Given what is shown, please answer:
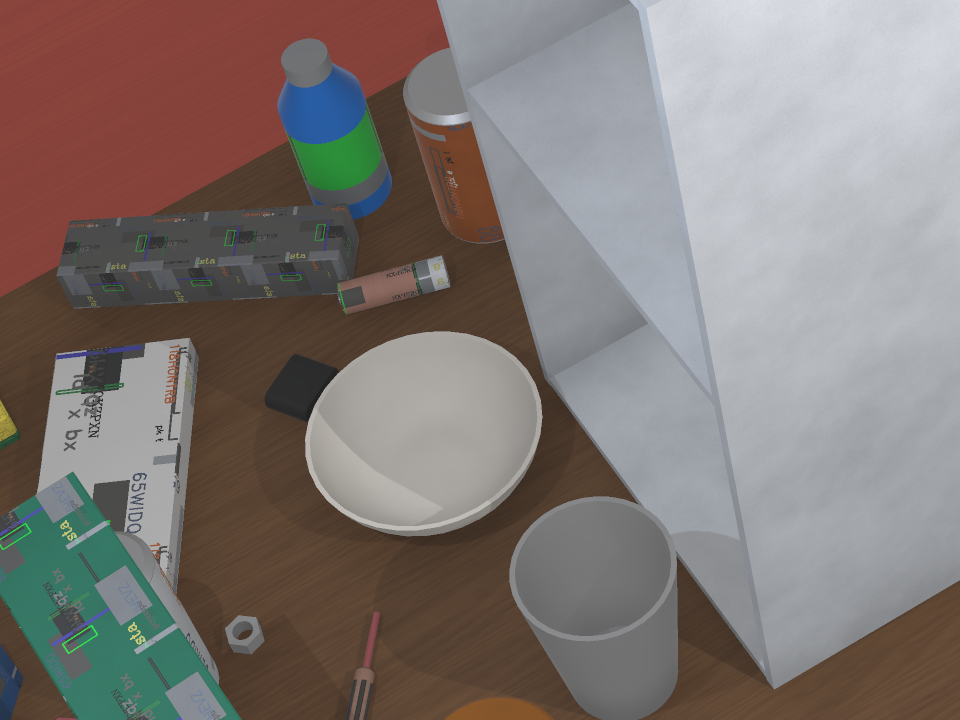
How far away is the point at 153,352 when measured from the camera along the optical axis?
4.844 feet

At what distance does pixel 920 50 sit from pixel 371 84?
3.189 feet

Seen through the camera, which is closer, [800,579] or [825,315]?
[825,315]

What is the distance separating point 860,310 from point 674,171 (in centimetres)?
16.8

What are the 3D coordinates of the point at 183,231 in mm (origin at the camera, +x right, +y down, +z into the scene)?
(-193, -84, 1515)

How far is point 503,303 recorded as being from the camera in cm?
147.4

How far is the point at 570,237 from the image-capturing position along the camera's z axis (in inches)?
52.83

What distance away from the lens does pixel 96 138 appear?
5.847ft

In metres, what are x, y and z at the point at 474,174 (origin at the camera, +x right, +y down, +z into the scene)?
(-0.003, -0.116, 1.449)

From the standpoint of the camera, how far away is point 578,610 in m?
1.29

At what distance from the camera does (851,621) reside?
126.4cm

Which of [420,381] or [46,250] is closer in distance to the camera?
[420,381]

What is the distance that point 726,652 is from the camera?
1294 millimetres

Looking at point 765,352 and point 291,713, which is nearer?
point 765,352

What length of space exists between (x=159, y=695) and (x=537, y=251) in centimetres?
44.5

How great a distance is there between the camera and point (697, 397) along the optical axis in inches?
54.82

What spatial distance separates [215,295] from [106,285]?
72 millimetres
